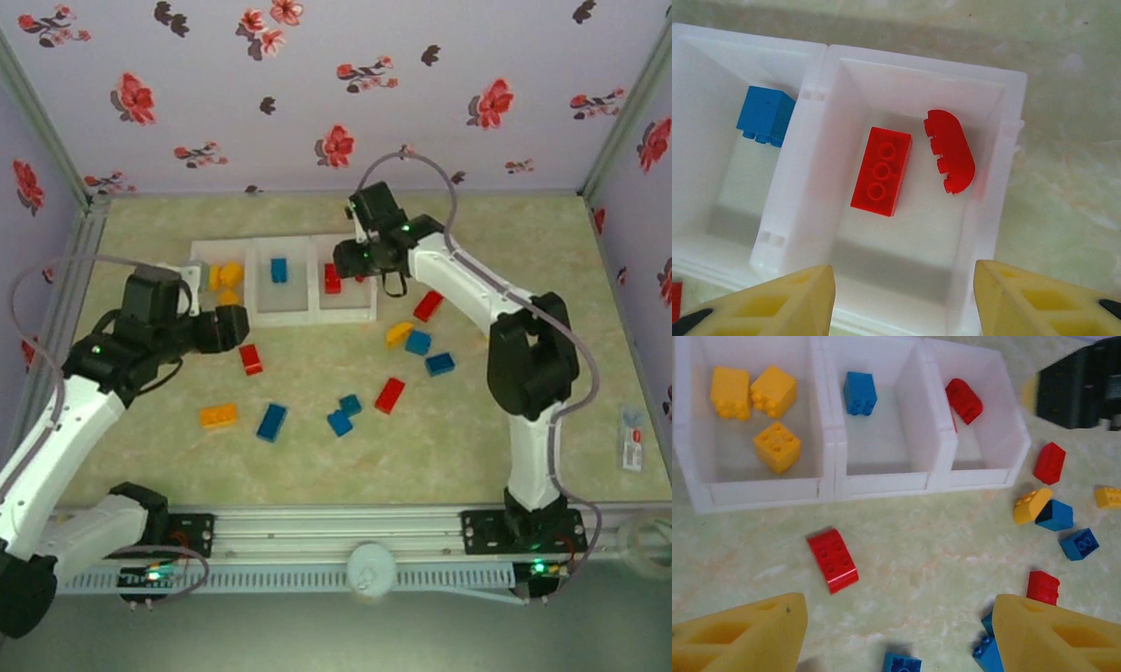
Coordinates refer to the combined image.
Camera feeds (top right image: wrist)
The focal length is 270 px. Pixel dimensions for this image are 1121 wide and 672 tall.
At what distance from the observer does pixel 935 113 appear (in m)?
0.200

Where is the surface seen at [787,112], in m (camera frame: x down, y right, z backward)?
(-0.048, -0.094, -0.231)

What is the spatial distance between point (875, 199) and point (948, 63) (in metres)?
0.107

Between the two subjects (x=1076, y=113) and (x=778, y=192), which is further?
(x=1076, y=113)

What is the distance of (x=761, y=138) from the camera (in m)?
0.229

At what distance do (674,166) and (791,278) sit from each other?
0.190m

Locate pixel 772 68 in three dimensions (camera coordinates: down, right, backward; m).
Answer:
(-0.075, -0.094, -0.204)

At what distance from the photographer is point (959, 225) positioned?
0.706 ft

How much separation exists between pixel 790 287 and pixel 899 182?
139 millimetres

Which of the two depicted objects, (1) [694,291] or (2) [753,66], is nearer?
(2) [753,66]

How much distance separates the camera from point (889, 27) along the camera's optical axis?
0.838 ft

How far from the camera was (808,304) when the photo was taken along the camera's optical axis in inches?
2.75

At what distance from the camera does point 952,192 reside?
20.5 cm

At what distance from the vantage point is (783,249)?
6.08 inches

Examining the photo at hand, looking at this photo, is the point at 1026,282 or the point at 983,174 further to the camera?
the point at 983,174

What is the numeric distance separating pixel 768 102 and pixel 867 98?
0.264 ft

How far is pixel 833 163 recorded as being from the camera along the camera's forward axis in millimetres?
189
